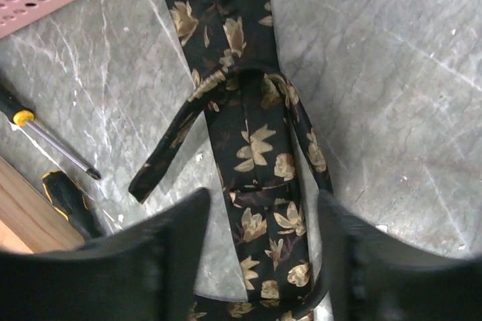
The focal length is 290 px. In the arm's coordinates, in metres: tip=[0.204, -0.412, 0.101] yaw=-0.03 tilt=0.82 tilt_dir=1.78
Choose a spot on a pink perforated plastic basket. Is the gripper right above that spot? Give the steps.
Pink perforated plastic basket: at (13, 11)
Spot straight below the gripper: (292, 173)
Offset right in the image ≈ -0.248 m
Offset up in the image ≈ 0.135 m
Image right, in the arm's axes = (cos(yaw), sin(yaw)) = (cos(-0.03), sin(-0.03)) = (1.000, -0.030)
Image up, in the arm's axes = (-sin(yaw), cos(yaw)) = (0.030, 1.000)
Move = offset right * image right + offset up * image up = -0.248 * (1.000, -0.030) + 0.135 * (0.030, 1.000) = (-0.244, 0.142) m
New position = tip + move = (0.204, -0.412) + (-0.244, 0.142) = (-0.040, -0.270) m
Distance to move = sqrt((-0.244)^2 + 0.142^2) = 0.282 m
Lined up (within 0.02 m)? 0.282 >= 0.02, so no
